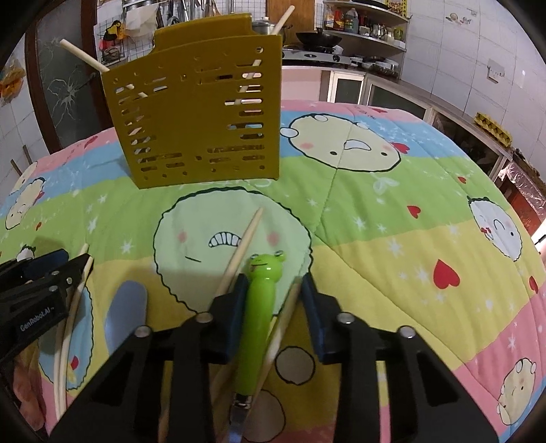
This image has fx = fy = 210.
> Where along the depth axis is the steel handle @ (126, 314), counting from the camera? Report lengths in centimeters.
The steel handle @ (126, 314) sits about 9.8 cm away.
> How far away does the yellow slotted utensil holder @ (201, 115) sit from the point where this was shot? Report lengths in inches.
5.7 in or so.
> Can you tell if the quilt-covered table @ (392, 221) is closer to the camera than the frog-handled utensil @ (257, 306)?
No.
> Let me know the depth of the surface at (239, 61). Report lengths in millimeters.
I'd say 116 mm.
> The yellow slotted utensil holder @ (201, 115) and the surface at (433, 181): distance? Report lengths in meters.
Straight line: 0.248 m.
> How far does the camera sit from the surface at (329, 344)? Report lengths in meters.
Estimated at 0.067 m.
